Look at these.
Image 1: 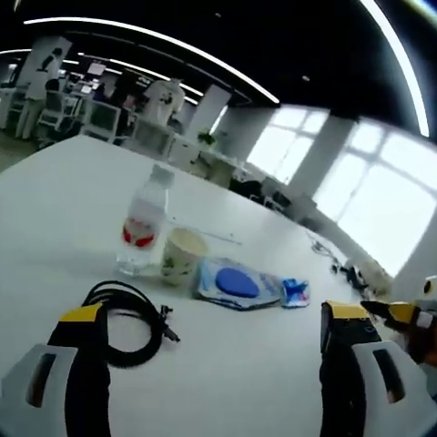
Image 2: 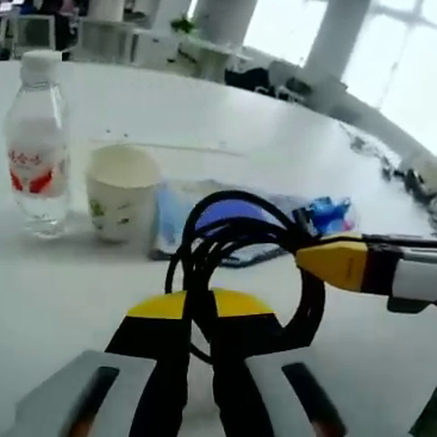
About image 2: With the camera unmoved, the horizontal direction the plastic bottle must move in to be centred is right.
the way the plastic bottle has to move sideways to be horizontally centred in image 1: right.
